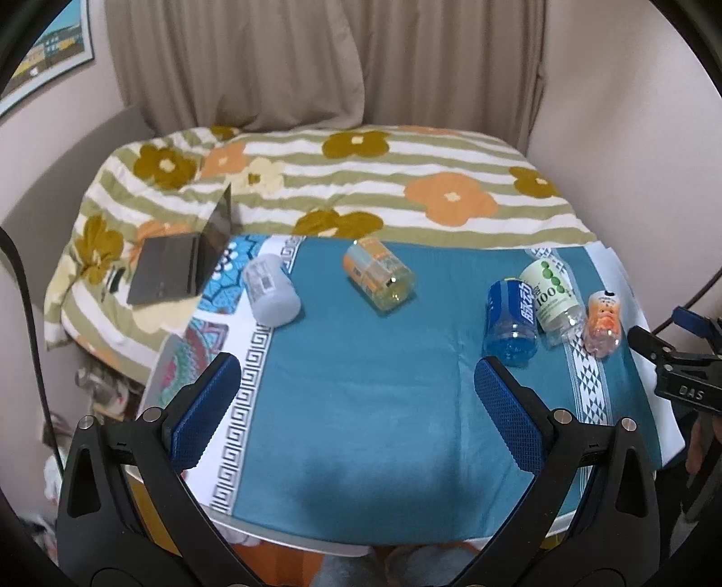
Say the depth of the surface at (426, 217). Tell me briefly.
The depth of the surface at (426, 217) is 749mm.
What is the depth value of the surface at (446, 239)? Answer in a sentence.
Relative to the camera, the surface at (446, 239) sits at a depth of 693mm.
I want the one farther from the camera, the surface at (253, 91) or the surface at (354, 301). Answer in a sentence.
Between the surface at (354, 301) and the surface at (253, 91), the one that lies farther from the camera is the surface at (253, 91).
